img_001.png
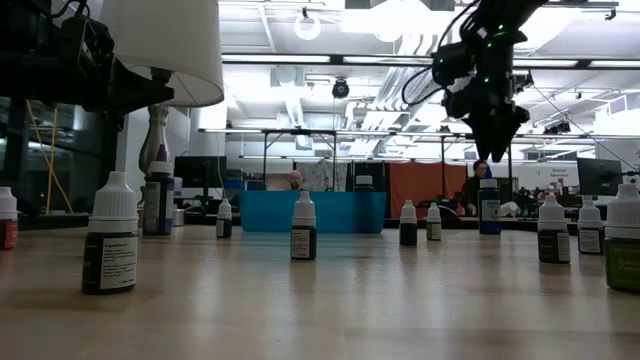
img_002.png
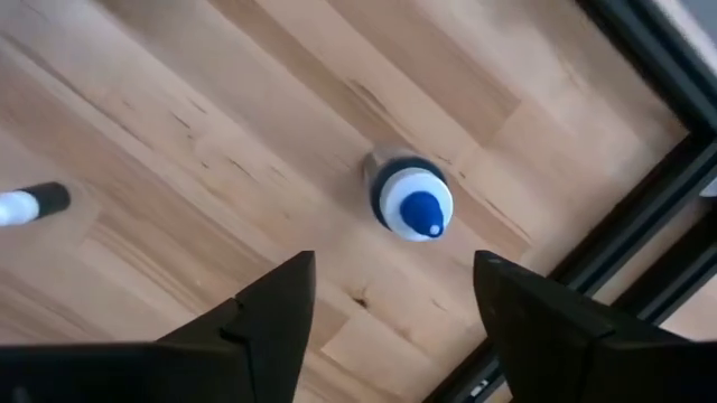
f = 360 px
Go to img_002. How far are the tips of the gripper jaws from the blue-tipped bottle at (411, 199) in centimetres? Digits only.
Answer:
3.2
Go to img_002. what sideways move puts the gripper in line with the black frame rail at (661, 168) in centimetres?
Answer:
right by 18.0
